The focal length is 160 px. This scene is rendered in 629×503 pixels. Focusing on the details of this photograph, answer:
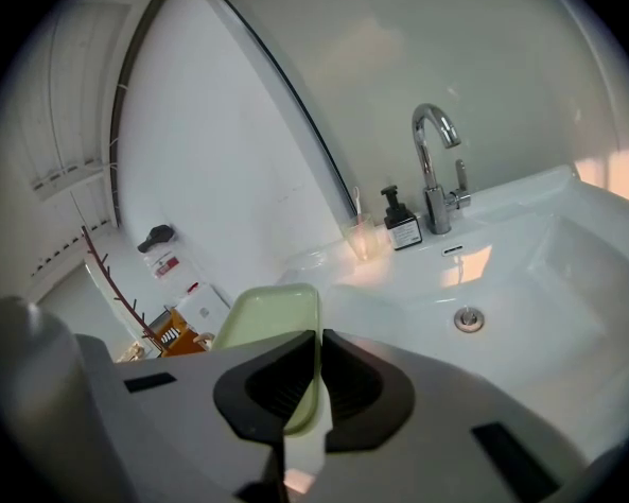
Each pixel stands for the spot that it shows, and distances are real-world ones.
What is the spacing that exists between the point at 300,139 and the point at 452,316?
596mm

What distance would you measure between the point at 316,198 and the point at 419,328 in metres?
0.423

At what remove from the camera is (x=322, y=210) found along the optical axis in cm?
46.1

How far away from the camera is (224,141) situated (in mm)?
460

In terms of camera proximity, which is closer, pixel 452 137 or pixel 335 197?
pixel 452 137

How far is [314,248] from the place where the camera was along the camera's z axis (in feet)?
1.769

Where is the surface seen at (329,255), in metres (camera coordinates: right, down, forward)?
(0.046, 0.012, 0.498)

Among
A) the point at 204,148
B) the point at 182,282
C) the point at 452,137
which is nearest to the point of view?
the point at 452,137

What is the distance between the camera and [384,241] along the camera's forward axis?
0.380m

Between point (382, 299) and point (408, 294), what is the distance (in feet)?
0.211

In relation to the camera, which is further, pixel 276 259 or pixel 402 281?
pixel 276 259

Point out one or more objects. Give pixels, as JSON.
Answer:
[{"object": "tray", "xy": [264, 313]}]

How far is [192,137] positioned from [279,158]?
18.39 inches

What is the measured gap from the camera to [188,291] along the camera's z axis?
99.2 centimetres

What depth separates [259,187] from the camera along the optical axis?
0.504 m

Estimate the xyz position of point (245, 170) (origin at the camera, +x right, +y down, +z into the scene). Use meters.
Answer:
(-0.235, -0.274, 0.489)

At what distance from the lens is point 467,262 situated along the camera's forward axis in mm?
266

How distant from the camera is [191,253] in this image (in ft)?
3.178
